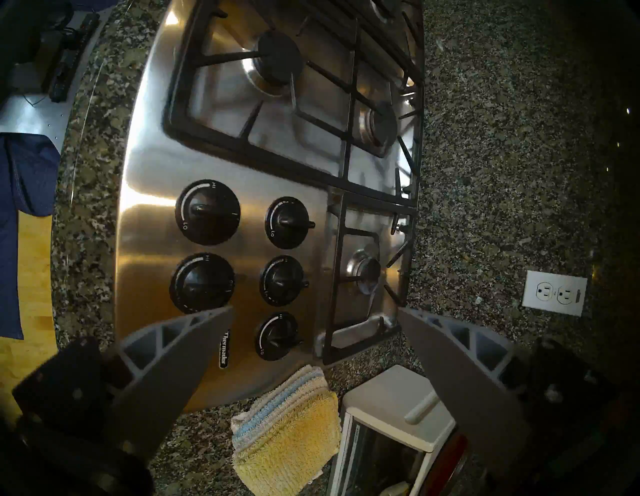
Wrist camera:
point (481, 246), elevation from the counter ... 6.0 in
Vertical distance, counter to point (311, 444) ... 3.4 in
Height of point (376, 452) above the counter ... 3.9 in
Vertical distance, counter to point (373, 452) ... 3.7 in
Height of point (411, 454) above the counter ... 6.3 in
